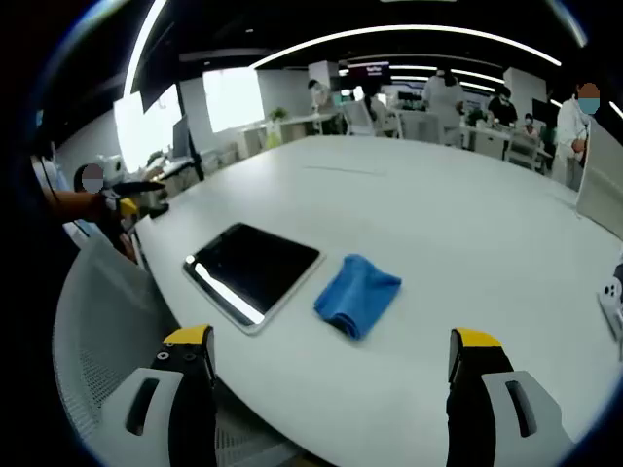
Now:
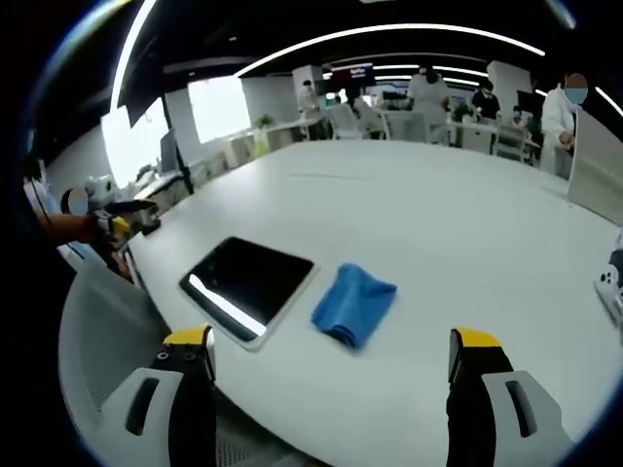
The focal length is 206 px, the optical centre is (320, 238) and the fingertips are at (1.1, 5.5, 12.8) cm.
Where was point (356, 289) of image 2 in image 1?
[361, 280]
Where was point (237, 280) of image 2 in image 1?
[241, 266]
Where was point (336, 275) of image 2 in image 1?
[341, 265]
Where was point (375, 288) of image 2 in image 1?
[380, 280]
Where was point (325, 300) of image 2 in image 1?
[329, 288]
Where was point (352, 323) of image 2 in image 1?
[355, 312]
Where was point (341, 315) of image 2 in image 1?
[343, 304]
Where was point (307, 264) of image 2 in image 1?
[313, 252]
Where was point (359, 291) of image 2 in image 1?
[364, 282]
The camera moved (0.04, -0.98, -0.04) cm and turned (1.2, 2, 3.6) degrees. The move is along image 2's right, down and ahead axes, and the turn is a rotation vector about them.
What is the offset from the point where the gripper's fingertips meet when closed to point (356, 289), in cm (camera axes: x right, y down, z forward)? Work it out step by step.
In image 1: (361, 280)
Lens distortion: small
Corrected for the turn = (361, 280) rotated by (-1.2, -2, -3.6) degrees = (356, 282)
Shift in y = 282 − 289 = -7 px, too small to triangulate
Depth by eye ≈ 23.6 cm
Right of the camera ≈ 4.3 cm
Down from the camera ≈ 6.1 cm
Offset = (right, down, depth) − fingertips = (4.3, 6.1, 23.6) − (1.1, 5.5, 12.8) = (3.2, 0.6, 10.8) cm
Between the fingers? no
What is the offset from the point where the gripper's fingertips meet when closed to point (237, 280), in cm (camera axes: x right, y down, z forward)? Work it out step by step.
In image 1: (241, 266)
Lens distortion: small
Corrected for the turn = (241, 266) rotated by (-1.2, -2, -3.6) degrees = (234, 276)
Shift in y = 276 − 280 = -4 px, too small to triangulate
Depth by eye ≈ 30.1 cm
Right of the camera ≈ -13.2 cm
Down from the camera ≈ 6.7 cm
Offset = (right, down, depth) − fingertips = (-13.2, 6.7, 30.1) − (1.1, 5.5, 12.8) = (-14.3, 1.2, 17.3) cm
Between the fingers? no
